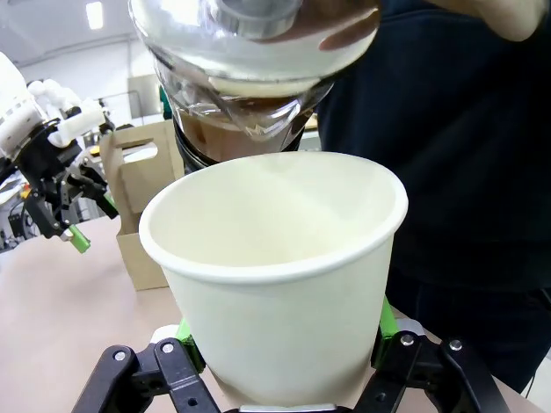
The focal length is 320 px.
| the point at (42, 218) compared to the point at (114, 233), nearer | the point at (42, 218) |
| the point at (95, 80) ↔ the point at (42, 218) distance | 613.5 cm |
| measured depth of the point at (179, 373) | 8.4 cm |
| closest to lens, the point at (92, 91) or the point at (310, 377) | the point at (310, 377) |
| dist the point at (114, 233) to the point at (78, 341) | 35.8 cm |
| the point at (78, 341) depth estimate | 32.6 cm |
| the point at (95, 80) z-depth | 504.1 cm |
